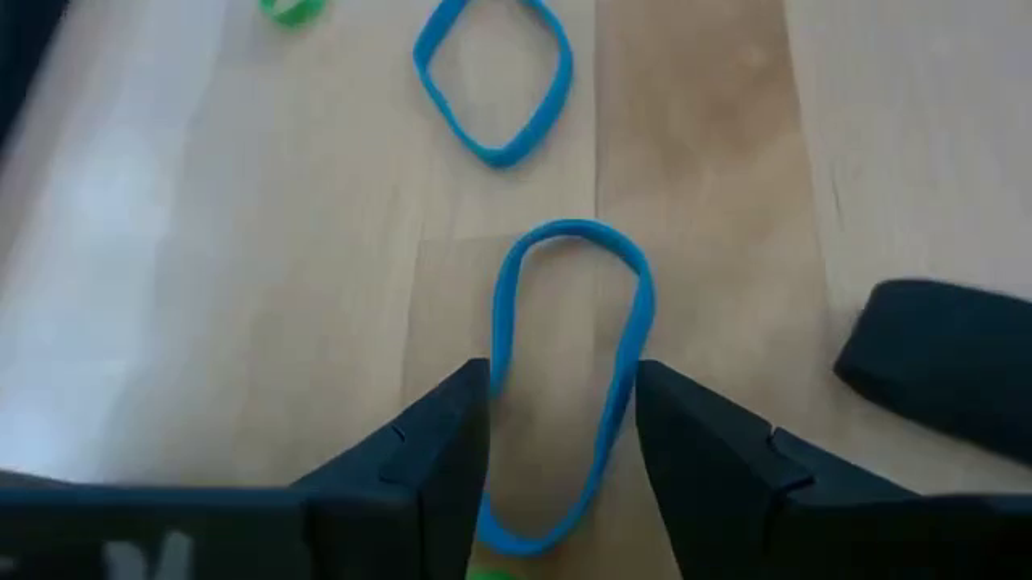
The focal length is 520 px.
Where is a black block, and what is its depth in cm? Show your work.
Pixel: (948, 363)
Endpoints: (928, 427), (980, 290)
Apparent span = √((980 - 928)² + (427 - 290)²) = 147 px
Real span ≈ 2.4 cm
Distance = focal length × real span / apparent span = 520 × 2.4 / 147 = 8.5 cm
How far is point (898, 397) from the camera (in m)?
0.086
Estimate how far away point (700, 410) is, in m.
0.082
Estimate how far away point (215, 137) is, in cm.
17.9
